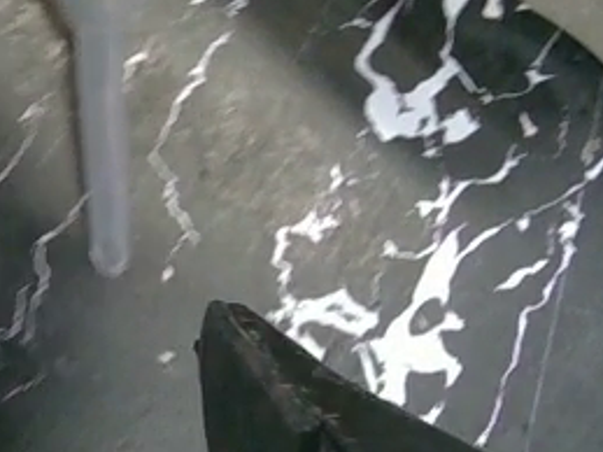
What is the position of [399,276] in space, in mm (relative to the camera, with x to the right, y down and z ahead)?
(19, 11, 230)

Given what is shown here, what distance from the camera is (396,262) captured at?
9.03 inches

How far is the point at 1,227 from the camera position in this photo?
0.663 ft

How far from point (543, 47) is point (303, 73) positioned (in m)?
0.05

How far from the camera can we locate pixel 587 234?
0.793 ft

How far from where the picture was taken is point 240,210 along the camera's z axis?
0.713ft

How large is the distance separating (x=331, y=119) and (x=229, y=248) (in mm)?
35

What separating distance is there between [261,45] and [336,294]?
2.19 inches

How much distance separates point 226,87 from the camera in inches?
8.40

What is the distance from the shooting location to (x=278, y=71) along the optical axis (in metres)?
0.22

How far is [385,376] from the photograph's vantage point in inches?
9.12

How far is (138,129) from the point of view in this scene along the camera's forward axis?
0.21 metres

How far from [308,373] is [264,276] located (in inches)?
4.25

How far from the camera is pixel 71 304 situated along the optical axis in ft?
0.68

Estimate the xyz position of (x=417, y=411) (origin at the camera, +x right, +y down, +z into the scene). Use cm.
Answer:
(2.4, 4.0, 23.5)

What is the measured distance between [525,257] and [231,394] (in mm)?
126

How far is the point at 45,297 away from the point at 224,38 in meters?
0.07

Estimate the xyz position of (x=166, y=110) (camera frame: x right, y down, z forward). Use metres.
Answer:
(-0.028, -0.024, 0.210)
